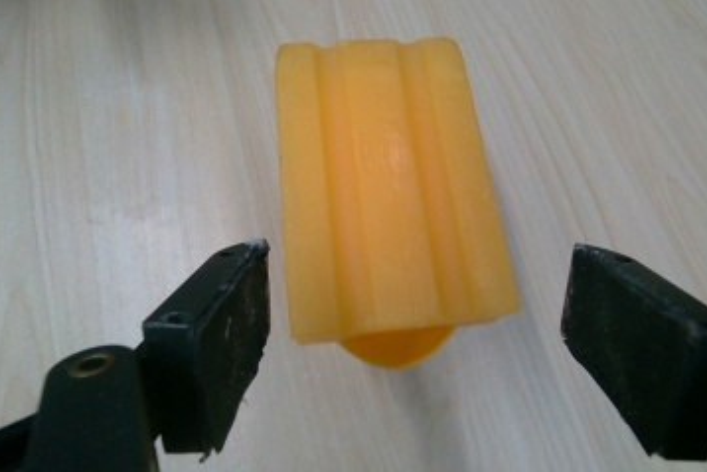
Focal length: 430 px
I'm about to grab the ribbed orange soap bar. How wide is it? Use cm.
7.0

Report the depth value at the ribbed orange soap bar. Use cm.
13.4

